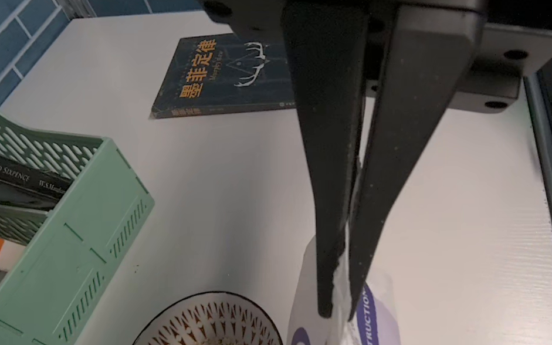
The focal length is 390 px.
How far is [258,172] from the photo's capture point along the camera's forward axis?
1.379 feet

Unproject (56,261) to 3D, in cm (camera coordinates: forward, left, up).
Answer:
(32.2, 17.0, -6.7)

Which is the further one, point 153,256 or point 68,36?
point 68,36

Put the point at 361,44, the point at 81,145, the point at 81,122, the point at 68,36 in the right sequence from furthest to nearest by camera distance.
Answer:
the point at 68,36
the point at 81,122
the point at 81,145
the point at 361,44

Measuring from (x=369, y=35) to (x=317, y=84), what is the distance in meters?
0.018

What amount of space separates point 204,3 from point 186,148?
0.364 m

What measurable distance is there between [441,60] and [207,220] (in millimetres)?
329

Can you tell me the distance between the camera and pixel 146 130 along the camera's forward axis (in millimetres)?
506

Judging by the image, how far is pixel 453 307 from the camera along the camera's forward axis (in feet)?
0.948

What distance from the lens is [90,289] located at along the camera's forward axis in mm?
352

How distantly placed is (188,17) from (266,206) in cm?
40.6

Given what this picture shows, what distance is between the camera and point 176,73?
1.803ft

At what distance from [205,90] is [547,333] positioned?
1.402ft

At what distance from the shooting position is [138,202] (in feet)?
1.297

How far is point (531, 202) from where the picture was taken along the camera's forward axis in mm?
330

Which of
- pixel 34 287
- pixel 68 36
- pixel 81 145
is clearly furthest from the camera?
pixel 68 36

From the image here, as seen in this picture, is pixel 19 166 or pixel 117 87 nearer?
pixel 19 166

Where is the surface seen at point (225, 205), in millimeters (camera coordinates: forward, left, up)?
(402, 49, -34)

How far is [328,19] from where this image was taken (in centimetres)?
10.2

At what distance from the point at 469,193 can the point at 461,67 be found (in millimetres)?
298

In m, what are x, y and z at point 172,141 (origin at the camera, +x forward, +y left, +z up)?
(0.483, 0.119, 0.031)

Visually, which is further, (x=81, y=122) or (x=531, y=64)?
(x=81, y=122)

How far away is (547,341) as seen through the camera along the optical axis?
259mm
